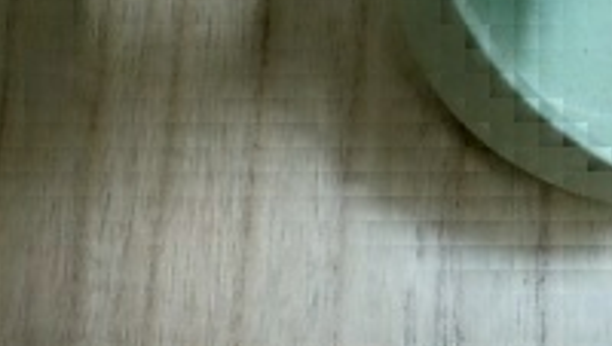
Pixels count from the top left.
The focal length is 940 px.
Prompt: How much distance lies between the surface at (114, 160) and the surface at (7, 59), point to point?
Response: 1.3 in.

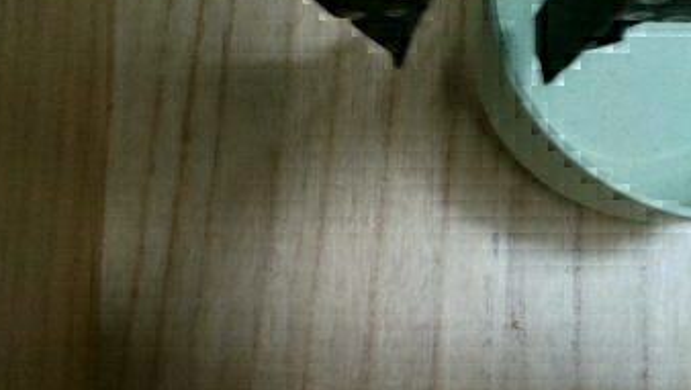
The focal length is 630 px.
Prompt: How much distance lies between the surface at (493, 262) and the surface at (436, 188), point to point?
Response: 1.2 in.

